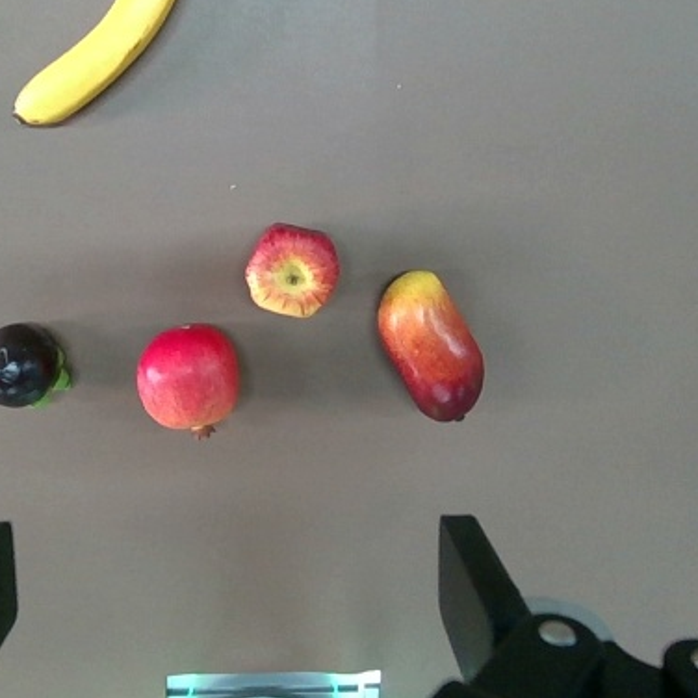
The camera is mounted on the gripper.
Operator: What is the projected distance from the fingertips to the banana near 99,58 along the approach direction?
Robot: 34.3 cm
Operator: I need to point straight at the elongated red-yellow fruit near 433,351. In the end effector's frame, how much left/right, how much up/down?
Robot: 12.3 cm to the right and 3.4 cm down
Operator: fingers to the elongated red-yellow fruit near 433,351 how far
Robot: 37.9 cm
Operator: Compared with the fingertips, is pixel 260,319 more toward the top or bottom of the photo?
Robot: top
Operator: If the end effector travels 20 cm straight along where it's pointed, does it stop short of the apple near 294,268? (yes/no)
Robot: yes
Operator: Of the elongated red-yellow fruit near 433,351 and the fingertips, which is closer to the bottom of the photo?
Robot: the fingertips
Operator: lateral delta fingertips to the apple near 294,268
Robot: 2.2 cm to the right
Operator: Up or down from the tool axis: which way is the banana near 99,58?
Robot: up
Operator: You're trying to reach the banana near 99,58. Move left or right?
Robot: left
